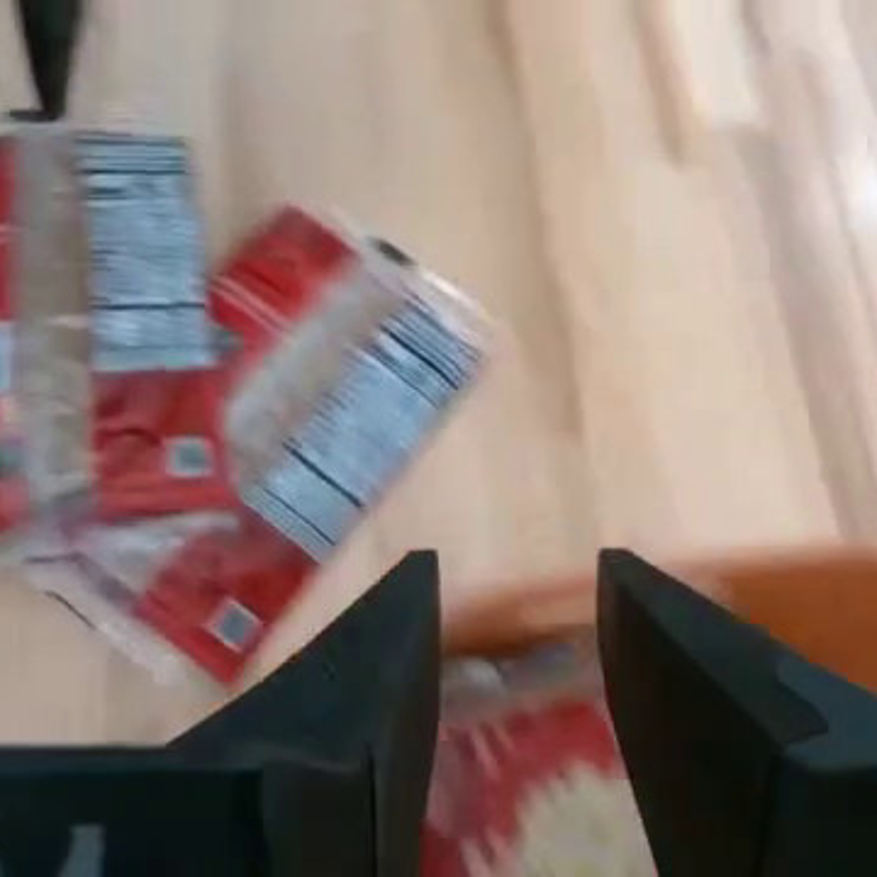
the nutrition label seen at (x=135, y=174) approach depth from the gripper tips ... 0.230 m
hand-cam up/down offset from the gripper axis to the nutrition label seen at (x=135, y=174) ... up 0.046 m
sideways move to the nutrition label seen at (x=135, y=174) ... left 0.136 m
